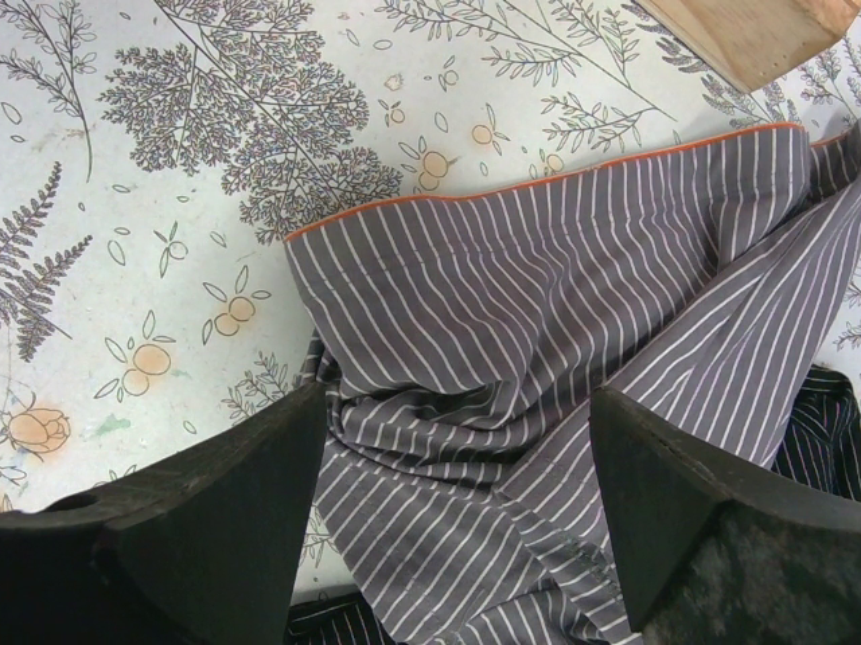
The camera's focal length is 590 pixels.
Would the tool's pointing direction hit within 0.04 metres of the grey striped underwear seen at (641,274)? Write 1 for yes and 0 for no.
0

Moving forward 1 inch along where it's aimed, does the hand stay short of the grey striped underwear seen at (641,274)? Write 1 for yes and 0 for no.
1

